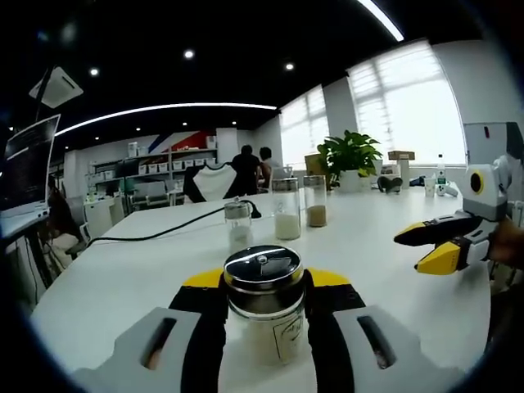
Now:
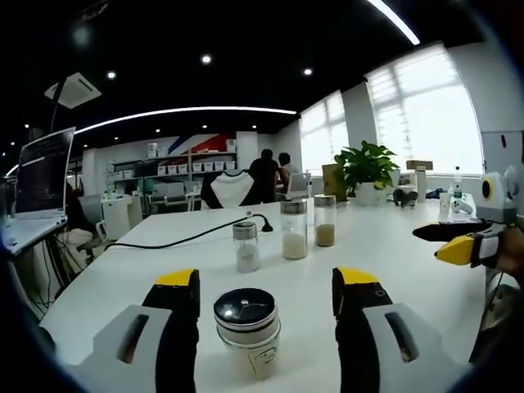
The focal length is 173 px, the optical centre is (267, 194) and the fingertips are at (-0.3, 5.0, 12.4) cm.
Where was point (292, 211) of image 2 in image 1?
[284, 188]
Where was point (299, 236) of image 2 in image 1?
[291, 216]
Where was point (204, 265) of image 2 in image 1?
[194, 252]
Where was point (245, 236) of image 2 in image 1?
[238, 215]
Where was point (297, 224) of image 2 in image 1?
[289, 205]
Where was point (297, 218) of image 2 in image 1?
[289, 197]
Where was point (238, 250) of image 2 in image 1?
[231, 233]
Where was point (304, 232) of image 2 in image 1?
[297, 213]
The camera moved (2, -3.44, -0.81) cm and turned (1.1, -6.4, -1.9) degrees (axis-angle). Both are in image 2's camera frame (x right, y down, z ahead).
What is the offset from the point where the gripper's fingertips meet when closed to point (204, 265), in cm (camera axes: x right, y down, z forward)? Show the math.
Same point in image 1: (194, 252)
Lens distortion: too large to triangulate
Depth by eye: about 32.4 cm
Right of the camera: about -13.3 cm
Down from the camera: about 14.9 cm
From the fingertips = (right, down, depth) - fingertips = (-13.3, 14.9, 32.4) - (-0.3, 5.0, 12.4) = (-13.0, 9.9, 20.0) cm
Is that point where the fingertips would close? no
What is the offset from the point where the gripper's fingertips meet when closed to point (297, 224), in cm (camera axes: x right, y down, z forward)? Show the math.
Same point in image 1: (289, 205)
Lens distortion: too large to triangulate
Depth by eye: about 33.3 cm
Right of the camera: about 5.9 cm
Down from the camera: about 5.9 cm
From the fingertips = (right, down, depth) - fingertips = (5.9, 5.9, 33.3) - (-0.3, 5.0, 12.4) = (6.2, 0.9, 20.9) cm
Is that point where the fingertips would close? no
